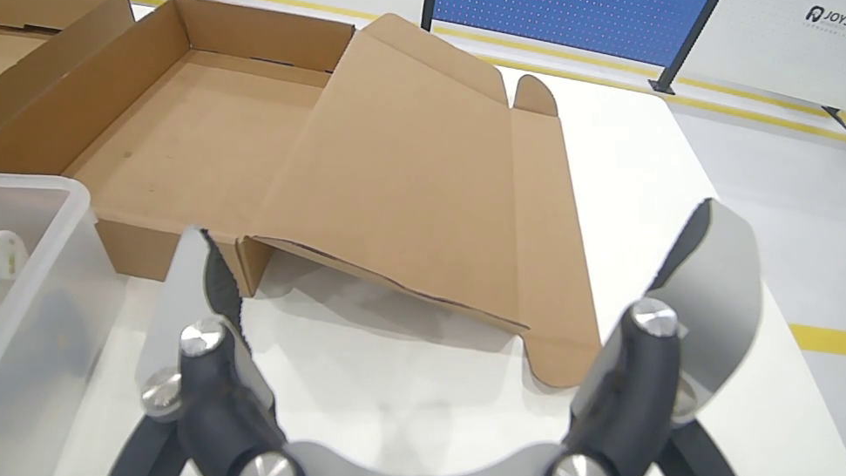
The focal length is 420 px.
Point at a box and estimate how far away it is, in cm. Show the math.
Pixel: (382, 155)
Endpoints: (46, 88), (579, 228)
Size in the image = √((579 - 46)² + (228 - 88)²) = 551 px
Physical size ≈ 47.8 cm
Distance from the camera = focal length · physical size / size in the image = 420 · 47.8 / 551 = 36.4 cm
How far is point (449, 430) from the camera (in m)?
0.259
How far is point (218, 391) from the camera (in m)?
0.074
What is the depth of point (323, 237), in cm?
27.3
